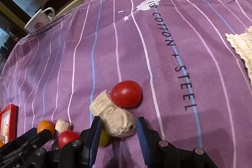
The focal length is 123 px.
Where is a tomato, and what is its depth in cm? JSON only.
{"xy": [126, 94], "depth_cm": 12.6}
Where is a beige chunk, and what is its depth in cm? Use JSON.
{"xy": [120, 123], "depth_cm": 11.4}
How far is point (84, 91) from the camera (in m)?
0.183
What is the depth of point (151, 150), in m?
0.068
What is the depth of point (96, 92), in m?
0.173
